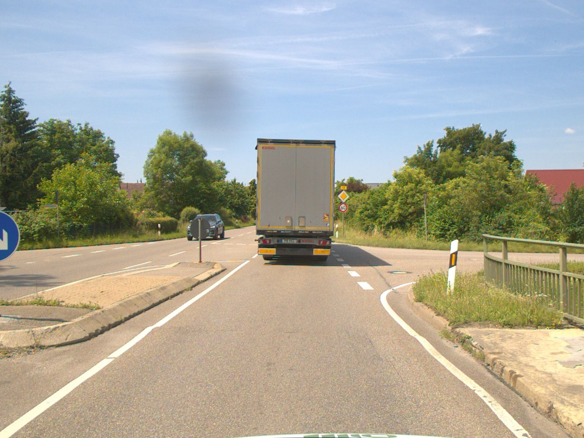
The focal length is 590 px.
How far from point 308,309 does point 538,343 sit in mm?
4275

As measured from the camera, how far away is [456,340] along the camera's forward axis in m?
7.16

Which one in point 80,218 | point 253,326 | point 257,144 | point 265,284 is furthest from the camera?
point 80,218

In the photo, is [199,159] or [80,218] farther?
[199,159]

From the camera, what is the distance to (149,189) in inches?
2788

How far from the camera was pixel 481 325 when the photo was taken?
7.39m

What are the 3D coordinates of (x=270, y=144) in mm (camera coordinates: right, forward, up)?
(-689, 18742, 2262)

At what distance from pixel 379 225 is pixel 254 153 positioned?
26686mm

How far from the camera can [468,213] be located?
3702 cm

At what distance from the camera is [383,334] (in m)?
7.70

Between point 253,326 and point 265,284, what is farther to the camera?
point 265,284

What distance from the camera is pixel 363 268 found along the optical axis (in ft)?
61.2

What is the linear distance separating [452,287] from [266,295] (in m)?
3.85

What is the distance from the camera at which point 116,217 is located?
39.8 meters

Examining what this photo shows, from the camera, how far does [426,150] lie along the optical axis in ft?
256

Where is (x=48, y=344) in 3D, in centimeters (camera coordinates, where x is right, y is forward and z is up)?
(-272, 674, -134)

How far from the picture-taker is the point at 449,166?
7884cm

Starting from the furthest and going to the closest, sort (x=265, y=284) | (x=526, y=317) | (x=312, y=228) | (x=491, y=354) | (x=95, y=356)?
1. (x=312, y=228)
2. (x=265, y=284)
3. (x=526, y=317)
4. (x=95, y=356)
5. (x=491, y=354)

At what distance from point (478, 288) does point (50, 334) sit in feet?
21.6

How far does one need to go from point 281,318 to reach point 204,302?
2143 millimetres

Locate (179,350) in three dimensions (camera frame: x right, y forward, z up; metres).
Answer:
(-1.30, 6.90, -1.45)

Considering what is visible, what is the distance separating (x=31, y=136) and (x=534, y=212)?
54167mm

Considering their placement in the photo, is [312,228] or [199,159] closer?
[312,228]
